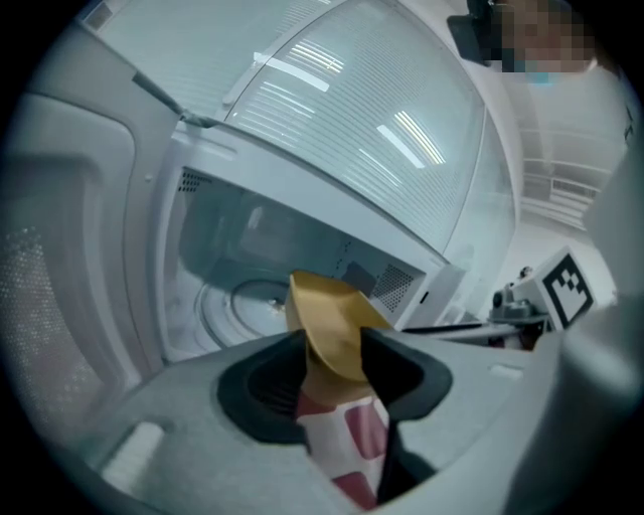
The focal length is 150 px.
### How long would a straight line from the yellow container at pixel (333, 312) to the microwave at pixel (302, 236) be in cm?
About 26 cm.

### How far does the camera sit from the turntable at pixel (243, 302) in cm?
About 25 cm.

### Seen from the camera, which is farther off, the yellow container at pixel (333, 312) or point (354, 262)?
Point (354, 262).

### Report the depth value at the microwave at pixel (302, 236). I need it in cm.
About 40 cm.

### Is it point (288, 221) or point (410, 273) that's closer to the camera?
Point (410, 273).

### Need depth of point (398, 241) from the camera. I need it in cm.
About 16 cm.

